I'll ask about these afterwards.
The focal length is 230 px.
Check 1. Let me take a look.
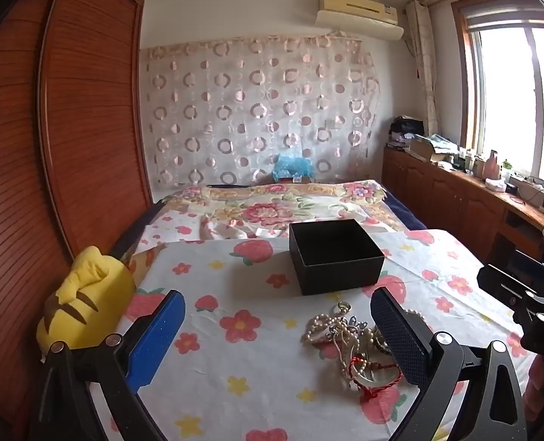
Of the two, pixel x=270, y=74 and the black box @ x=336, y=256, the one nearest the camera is the black box @ x=336, y=256.
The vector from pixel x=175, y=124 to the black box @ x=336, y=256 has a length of 211 cm.
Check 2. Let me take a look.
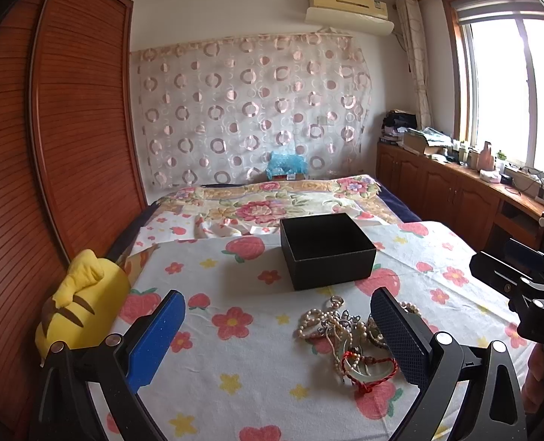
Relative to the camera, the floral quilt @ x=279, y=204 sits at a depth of 132 cm.
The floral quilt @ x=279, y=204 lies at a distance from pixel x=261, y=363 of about 113 cm.
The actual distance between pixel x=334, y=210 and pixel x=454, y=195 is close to 91 cm.
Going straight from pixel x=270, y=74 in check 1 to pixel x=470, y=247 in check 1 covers 213 cm.
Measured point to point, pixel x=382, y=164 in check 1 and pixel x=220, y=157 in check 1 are 168 cm apart.
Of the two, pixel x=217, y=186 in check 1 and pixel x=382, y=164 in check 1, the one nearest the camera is pixel x=217, y=186 in check 1.
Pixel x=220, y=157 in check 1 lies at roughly 212 cm from the camera.
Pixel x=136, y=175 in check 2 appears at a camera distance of 119 cm.
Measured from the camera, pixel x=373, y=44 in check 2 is 168 cm away.
